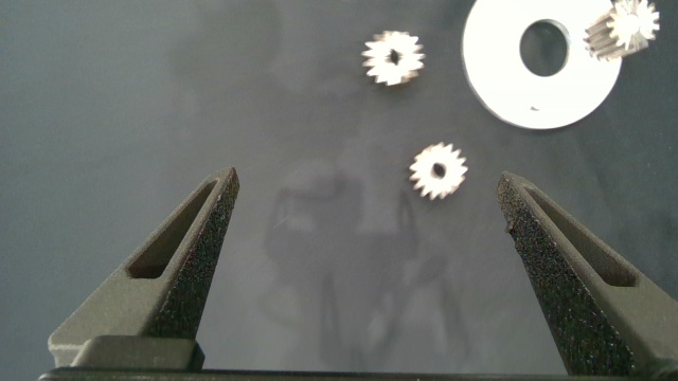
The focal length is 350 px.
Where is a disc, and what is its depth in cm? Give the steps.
Pixel: (509, 90)
Edge pixels: (464, 64), (621, 64)
Apparent size = 621 − 464 = 157 px
True size ≈ 13.6 cm
Distance from the camera = focal length × true size ÷ apparent size = 350 × 13.6 ÷ 157 = 30.3 cm
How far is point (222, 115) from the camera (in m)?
0.28
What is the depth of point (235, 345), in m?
0.30
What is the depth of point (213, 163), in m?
0.28
